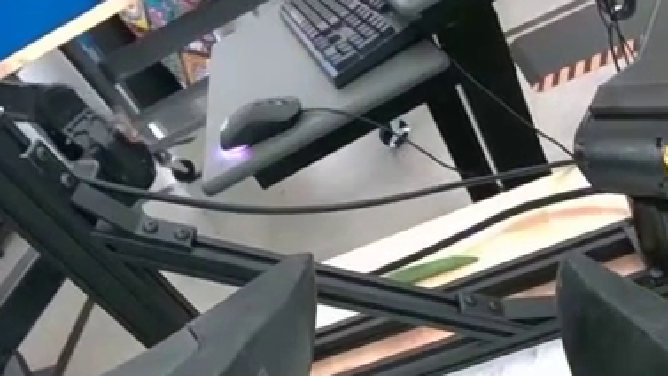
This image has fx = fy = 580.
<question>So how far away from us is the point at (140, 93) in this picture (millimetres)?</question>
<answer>2867</answer>
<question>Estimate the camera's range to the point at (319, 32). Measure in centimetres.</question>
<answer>89.0</answer>
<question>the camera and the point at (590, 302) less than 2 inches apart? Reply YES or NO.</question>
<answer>NO.</answer>
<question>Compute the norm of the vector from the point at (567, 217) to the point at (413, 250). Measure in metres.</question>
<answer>0.149</answer>
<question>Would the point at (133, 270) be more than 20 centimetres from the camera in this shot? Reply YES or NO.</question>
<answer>YES.</answer>
